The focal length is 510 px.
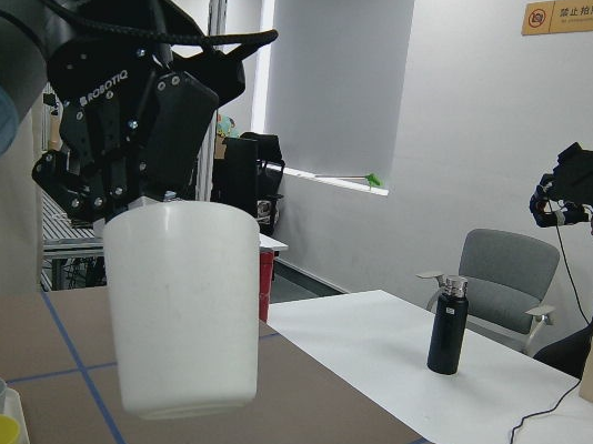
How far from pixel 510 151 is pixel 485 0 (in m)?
0.831

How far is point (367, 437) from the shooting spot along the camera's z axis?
752 mm

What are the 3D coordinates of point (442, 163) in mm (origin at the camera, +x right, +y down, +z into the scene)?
(863, -345, 3068)

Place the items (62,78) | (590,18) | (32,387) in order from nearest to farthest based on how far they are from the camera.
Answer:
(62,78), (32,387), (590,18)

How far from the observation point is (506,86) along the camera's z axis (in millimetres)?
2726

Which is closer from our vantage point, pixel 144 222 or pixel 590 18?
pixel 144 222

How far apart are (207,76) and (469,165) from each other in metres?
2.781

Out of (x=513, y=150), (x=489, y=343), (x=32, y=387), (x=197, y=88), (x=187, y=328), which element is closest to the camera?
(x=187, y=328)

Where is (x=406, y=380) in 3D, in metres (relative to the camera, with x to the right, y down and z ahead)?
(0.250, 0.359, 1.166)

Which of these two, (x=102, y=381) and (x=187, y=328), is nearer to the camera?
(x=187, y=328)

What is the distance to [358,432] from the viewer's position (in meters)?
0.763

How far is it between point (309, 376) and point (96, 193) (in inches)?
26.74

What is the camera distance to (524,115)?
8.719ft

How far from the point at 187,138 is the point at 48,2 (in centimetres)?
12.2

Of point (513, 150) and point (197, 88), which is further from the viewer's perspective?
point (513, 150)

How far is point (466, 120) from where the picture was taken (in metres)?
2.926

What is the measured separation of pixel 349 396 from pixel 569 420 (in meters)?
0.531

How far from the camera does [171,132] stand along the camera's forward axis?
0.302m

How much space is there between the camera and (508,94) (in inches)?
107.41

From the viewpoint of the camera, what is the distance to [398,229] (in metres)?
3.364

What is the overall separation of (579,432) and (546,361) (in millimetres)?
409

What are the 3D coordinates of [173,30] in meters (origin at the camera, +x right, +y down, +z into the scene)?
(-0.081, -0.126, 0.337)

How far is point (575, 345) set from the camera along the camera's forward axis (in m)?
1.387
